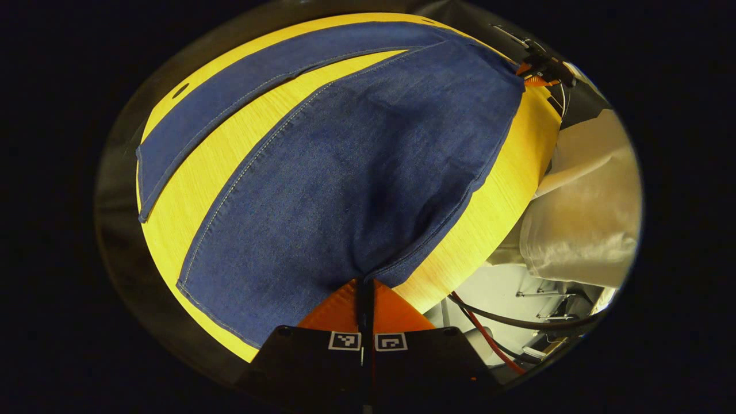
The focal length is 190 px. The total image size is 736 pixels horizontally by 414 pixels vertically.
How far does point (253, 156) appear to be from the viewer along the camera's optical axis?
0.459 feet

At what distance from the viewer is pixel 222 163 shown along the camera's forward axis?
13.7 centimetres

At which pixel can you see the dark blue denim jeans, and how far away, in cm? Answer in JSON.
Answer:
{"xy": [357, 173], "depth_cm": 14.9}

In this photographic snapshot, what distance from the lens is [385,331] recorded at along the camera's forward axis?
76 mm

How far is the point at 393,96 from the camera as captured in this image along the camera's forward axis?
0.157 metres

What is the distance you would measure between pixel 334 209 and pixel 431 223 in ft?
0.262

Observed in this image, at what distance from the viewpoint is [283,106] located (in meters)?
0.147

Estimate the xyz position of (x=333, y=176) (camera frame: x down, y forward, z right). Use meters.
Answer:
(-0.031, 0.146, -0.028)

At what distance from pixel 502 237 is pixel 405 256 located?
4.73 inches

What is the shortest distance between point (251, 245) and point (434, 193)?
0.554 feet

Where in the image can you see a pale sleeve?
(587, 219)

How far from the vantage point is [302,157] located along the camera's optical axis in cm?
14.4

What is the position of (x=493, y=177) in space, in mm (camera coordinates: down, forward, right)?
(-41, 163, 136)

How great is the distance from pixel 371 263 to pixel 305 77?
0.238 metres

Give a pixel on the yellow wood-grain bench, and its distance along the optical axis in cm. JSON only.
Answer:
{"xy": [230, 166], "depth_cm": 13.8}

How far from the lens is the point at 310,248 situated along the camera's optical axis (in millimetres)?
141

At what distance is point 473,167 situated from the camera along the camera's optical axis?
15.6 cm
